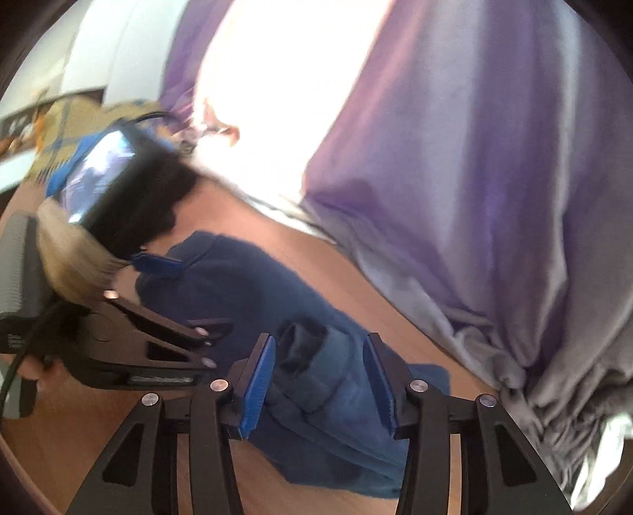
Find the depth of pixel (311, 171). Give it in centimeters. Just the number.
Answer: 43.0
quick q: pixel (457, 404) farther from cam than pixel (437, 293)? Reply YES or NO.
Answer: NO
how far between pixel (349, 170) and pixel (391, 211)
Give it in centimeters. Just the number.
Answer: 9.1
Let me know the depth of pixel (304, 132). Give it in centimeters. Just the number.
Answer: 42.1
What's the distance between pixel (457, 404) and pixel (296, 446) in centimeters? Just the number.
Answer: 12.9
